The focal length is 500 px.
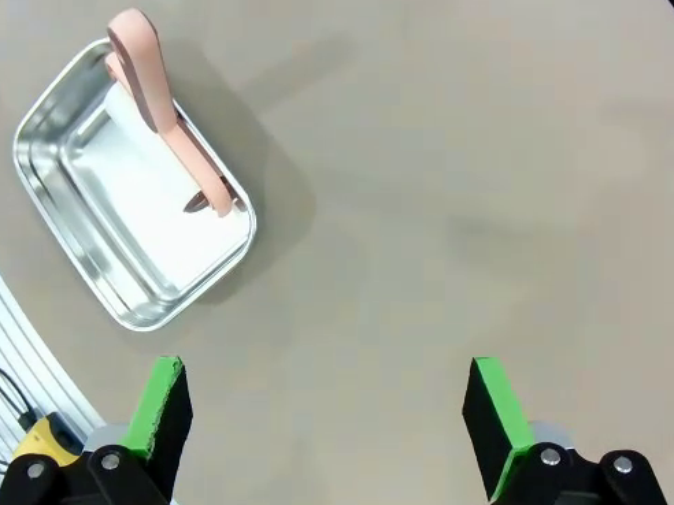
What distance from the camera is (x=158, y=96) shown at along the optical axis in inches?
9.45

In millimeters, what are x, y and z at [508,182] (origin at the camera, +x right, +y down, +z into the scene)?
(120, -49, 333)

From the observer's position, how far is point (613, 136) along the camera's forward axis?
320 millimetres

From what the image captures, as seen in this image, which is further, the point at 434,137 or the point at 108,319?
the point at 108,319

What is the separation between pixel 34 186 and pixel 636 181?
0.440m

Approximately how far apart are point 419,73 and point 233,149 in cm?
14.3

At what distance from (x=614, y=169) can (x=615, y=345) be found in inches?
5.31

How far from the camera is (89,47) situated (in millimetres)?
290

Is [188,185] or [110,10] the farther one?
[110,10]

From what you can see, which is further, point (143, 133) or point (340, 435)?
point (340, 435)

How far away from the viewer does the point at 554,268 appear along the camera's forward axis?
1.106ft

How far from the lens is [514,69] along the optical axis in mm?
322

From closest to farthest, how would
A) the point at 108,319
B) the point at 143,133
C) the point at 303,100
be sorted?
the point at 143,133 < the point at 303,100 < the point at 108,319

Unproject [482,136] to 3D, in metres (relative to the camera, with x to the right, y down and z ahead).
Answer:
(0.102, -0.081, 0.331)

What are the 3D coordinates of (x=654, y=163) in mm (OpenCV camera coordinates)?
(239, -66, 319)

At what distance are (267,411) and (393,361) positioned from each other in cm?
10.5

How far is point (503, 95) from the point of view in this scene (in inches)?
12.81

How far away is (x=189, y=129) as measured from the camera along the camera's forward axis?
29.5 cm

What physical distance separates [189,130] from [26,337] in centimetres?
44.0

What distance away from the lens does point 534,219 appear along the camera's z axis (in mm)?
334

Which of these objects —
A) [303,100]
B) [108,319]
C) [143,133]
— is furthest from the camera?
[108,319]

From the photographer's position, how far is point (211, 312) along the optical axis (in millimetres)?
366

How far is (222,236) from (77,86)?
0.157 metres
